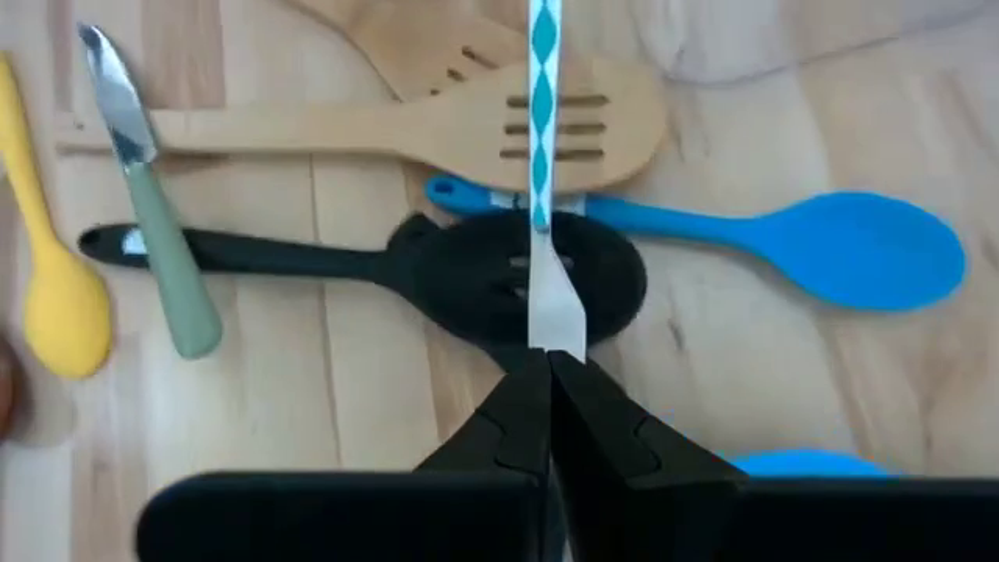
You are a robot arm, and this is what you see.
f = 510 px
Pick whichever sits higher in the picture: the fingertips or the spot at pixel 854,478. The fingertips are higher in the picture.
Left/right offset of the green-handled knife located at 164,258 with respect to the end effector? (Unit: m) 0.152 metres to the left, roughly.
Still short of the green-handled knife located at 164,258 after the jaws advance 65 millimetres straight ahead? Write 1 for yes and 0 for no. 1
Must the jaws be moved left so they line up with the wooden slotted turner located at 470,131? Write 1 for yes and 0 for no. 1
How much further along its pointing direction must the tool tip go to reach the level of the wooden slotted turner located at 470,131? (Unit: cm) The wooden slotted turner located at 470,131 is 12.8 centimetres ahead.
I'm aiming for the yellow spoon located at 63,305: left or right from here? Hmm, left.
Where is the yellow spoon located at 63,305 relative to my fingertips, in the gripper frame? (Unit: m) In the end effector's own frame, reaching the yellow spoon located at 63,305 takes a move of 0.222 metres to the left, 0.039 metres down and 0.127 metres forward.
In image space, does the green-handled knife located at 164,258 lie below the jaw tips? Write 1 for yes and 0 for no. 0.
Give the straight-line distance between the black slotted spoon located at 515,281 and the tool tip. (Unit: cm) Approximately 8.3 centimetres.
